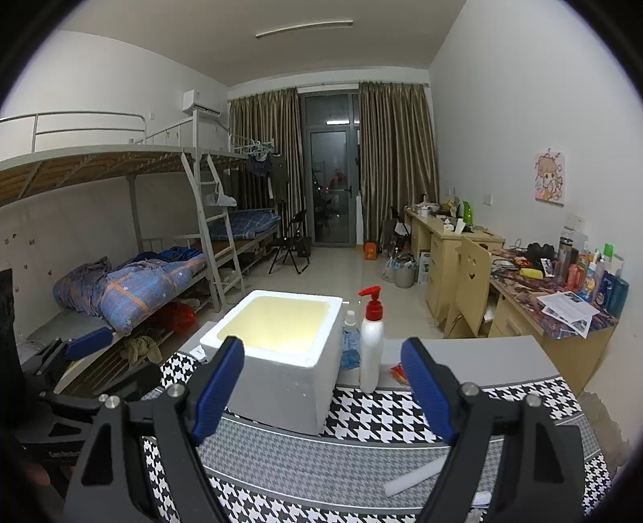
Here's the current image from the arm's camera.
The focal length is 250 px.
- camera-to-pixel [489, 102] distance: 1.37 m.
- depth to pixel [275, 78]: 3.12 m.
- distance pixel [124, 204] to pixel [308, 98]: 3.19 m.
